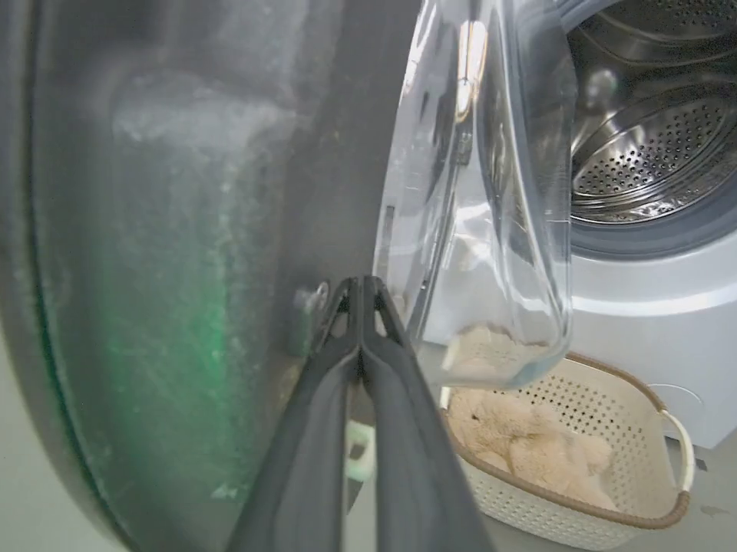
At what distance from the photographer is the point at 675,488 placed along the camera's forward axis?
42.4cm

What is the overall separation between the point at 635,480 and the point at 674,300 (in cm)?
25.2

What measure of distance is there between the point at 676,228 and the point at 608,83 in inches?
15.42

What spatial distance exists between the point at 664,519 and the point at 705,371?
0.783ft

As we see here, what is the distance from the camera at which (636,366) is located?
55.2 cm

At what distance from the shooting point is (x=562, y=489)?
46.8 cm

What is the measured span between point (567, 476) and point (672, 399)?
0.786 ft

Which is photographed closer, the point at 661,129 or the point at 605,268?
the point at 605,268

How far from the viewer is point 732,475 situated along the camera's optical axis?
0.58m

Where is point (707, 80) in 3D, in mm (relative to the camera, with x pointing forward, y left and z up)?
(614, -594, 344)

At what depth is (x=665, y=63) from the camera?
0.63 metres

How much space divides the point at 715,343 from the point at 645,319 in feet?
0.31

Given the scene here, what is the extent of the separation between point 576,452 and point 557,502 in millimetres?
119

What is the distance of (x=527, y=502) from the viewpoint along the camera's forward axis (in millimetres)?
436

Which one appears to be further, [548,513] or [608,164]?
[608,164]

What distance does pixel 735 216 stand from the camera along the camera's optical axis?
1.376ft

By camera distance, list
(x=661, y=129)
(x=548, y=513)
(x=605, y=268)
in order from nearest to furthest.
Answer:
(x=548, y=513), (x=605, y=268), (x=661, y=129)

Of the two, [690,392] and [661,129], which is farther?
[661,129]

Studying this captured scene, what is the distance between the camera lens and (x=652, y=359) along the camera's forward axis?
53.7 centimetres

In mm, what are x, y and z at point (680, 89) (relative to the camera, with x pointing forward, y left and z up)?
(642, -565, 339)

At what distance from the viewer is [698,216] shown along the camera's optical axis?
0.45 metres

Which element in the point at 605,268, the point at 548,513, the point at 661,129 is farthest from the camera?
the point at 661,129

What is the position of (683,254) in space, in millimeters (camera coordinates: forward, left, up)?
(463, -402, 27)
